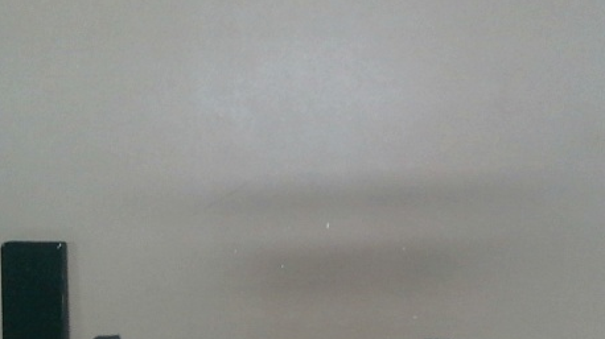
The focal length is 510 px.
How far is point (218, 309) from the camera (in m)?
0.579
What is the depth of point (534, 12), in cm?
55.3
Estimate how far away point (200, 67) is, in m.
0.561
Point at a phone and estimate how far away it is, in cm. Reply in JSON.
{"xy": [33, 309], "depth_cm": 57.6}
